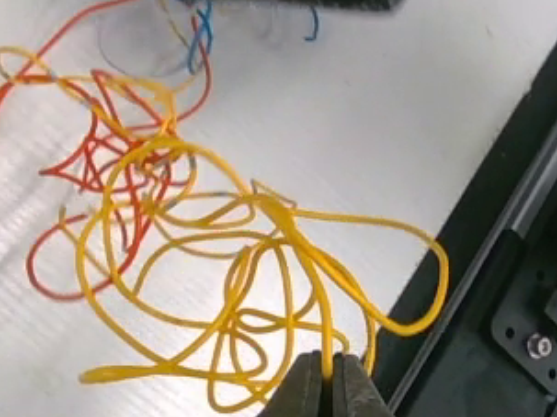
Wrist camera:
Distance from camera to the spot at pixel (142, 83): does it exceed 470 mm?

No

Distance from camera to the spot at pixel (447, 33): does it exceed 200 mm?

Yes

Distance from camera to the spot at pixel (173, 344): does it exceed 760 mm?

No

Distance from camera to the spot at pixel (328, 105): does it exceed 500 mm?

No

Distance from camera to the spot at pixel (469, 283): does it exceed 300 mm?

Yes

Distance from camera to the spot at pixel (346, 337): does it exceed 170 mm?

Yes

